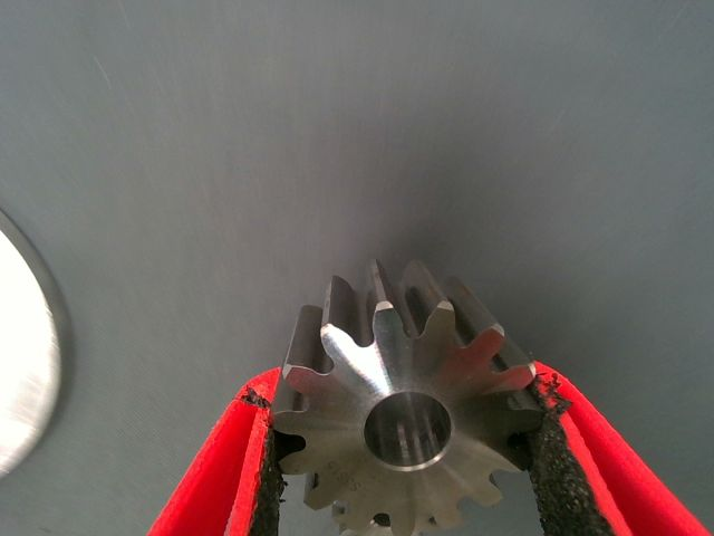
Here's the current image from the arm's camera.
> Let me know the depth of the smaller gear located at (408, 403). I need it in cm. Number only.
8.1
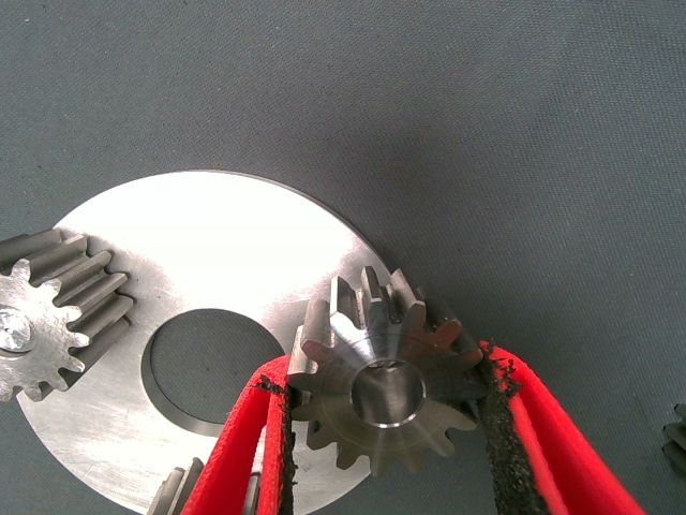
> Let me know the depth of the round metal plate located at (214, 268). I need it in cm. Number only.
12.7
